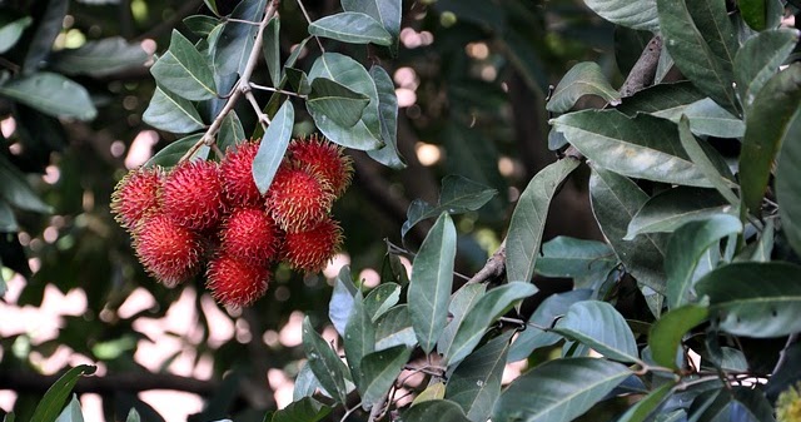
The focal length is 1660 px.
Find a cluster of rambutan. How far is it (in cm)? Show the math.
Position in the image: (234, 217)
Endpoints: (124, 227), (347, 187)
Size in pixels = sqrt((347 - 124)^2 + (227 - 187)^2) = 227 px
Physical size: about 16.0 cm
Depth = focal length * physical size / size in pixels = 1660 * 16.0 / 227 = 117.0 cm
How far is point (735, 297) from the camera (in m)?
0.884
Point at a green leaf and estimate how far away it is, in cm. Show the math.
Position in the image: (631, 145)
Endpoints: (553, 119), (710, 184)
Size in pixels = sqrt((710 - 553)^2 + (184 - 119)^2) = 170 px
Physical size: about 10.1 cm
Depth = focal length * physical size / size in pixels = 1660 * 10.1 / 170 = 98.6 cm
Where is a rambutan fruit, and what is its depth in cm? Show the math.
Position in the image: (168, 249)
Endpoints: (140, 223), (194, 273)
Size in pixels = sqrt((194 - 140)^2 + (273 - 223)^2) = 74 px
Physical size: about 5.2 cm
Depth = focal length * physical size / size in pixels = 1660 * 5.2 / 74 = 116.6 cm
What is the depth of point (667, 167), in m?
0.986
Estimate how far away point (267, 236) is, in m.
1.164
